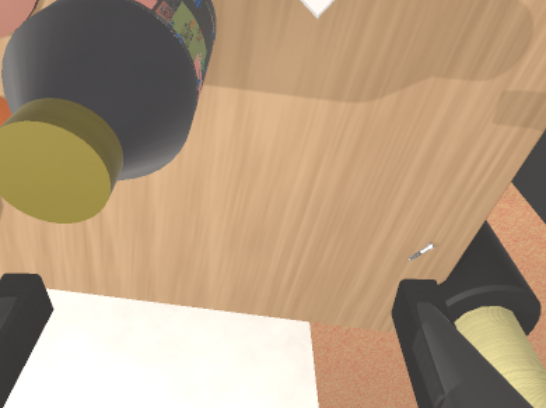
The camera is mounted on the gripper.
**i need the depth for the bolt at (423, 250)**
12.5 inches

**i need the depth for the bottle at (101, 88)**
4.6 inches

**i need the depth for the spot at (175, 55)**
5.4 inches

